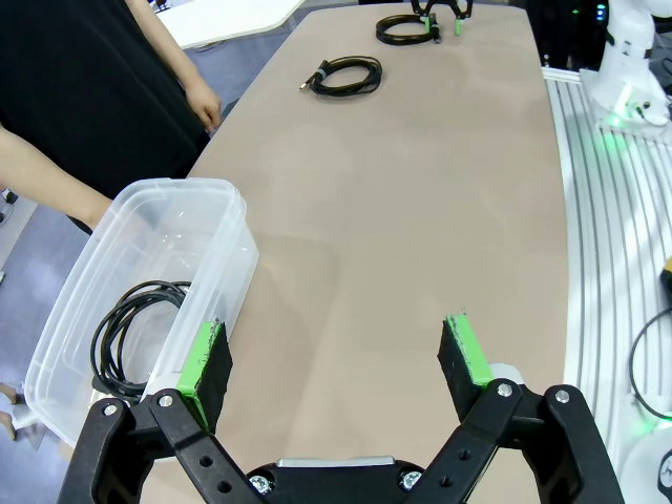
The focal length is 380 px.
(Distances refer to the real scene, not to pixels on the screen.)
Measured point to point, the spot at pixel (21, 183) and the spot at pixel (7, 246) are 284.5 centimetres apart.
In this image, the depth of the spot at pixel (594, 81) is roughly 70.9 centimetres.
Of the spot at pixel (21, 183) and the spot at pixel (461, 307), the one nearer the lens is the spot at pixel (461, 307).
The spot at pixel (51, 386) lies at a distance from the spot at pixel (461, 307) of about 49.8 centimetres.
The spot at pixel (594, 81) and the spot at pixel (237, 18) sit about 111.4 centimetres from each other.
